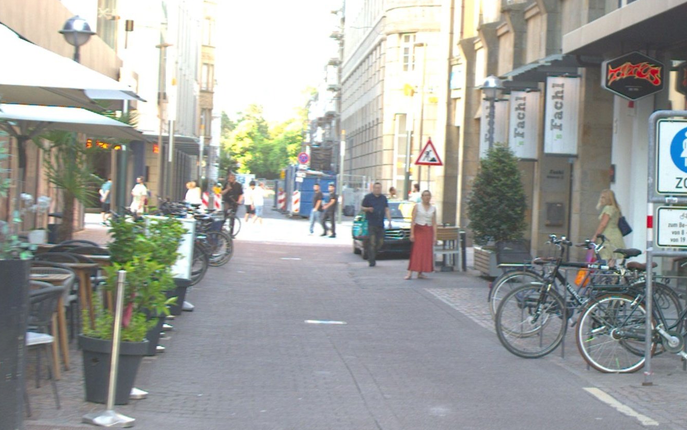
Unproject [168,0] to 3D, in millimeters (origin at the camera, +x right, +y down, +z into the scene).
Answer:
(-7722, -9375, 77895)

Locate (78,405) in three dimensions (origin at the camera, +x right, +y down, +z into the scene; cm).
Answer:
(-180, 128, 1201)

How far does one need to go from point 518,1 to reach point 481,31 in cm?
1029

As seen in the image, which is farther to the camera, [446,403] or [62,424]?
[446,403]

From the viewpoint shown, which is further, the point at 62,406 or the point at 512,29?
the point at 512,29

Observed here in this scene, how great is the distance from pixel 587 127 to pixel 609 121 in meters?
0.52

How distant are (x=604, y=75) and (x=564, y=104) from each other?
92 cm

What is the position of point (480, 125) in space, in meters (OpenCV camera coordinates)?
(4.01, -2.60, 52.00)

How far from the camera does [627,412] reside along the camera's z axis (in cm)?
1297

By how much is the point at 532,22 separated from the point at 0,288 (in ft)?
110

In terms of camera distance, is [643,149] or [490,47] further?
[490,47]

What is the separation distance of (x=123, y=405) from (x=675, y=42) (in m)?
16.3

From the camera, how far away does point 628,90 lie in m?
27.2

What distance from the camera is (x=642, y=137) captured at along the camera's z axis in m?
29.9

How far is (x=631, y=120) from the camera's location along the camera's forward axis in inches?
1186

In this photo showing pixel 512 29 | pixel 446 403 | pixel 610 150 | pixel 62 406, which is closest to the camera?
pixel 62 406

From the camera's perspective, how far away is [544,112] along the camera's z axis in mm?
37959

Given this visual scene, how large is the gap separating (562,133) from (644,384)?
61.2ft

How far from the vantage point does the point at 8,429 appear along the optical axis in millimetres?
9941

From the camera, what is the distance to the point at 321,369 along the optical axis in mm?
15417

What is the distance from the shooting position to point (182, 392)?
13.4 m

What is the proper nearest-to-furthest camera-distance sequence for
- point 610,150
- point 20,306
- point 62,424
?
1. point 20,306
2. point 62,424
3. point 610,150

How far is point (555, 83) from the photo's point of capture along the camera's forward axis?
37264 millimetres
